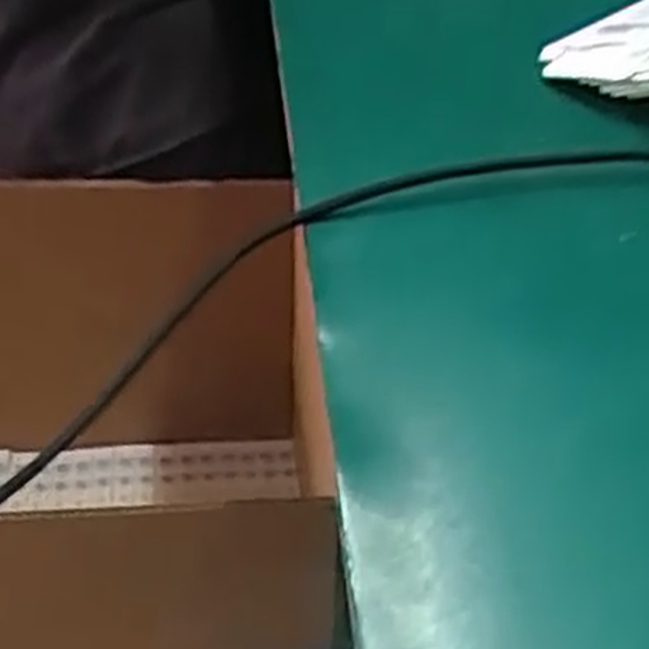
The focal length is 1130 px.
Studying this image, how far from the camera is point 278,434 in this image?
1.082 meters

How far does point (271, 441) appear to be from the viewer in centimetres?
109.2

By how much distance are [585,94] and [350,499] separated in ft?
0.948

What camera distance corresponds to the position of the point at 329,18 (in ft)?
2.513

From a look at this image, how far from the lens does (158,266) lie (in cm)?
91.6

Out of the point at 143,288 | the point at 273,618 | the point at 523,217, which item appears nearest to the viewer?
the point at 523,217

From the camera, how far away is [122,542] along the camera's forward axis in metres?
0.685

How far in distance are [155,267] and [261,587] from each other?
0.320 meters

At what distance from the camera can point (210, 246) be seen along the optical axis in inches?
35.62

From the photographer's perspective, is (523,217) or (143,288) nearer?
(523,217)

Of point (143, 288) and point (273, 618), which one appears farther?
point (143, 288)

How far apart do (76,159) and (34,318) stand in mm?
140

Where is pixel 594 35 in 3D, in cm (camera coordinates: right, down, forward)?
(14.7, -15.5, 61.7)

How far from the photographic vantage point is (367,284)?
0.473m

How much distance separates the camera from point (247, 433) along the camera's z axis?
3.554 feet

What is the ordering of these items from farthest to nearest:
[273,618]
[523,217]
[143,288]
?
[143,288] > [273,618] > [523,217]

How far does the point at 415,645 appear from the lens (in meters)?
0.346

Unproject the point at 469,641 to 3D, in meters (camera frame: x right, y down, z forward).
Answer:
(0.046, 0.101, 0.349)

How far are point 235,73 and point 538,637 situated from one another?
0.711 meters

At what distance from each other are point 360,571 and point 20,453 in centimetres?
81.9

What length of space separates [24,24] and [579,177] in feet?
1.909

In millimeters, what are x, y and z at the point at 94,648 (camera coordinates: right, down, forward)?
(-147, 208, 721)
